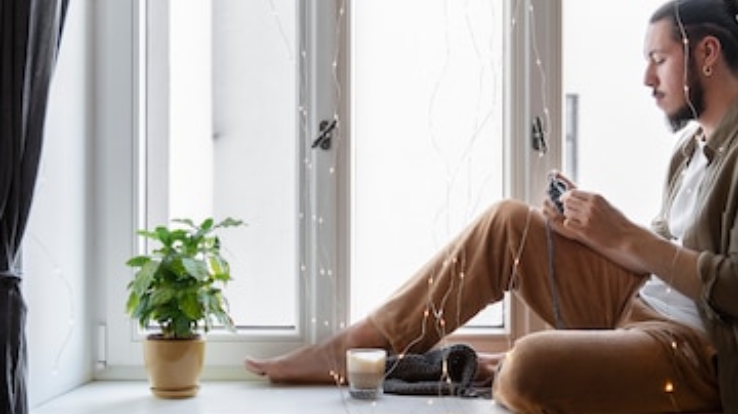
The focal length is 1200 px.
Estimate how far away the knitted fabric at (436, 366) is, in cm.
224.6
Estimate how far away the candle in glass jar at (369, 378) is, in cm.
216.0
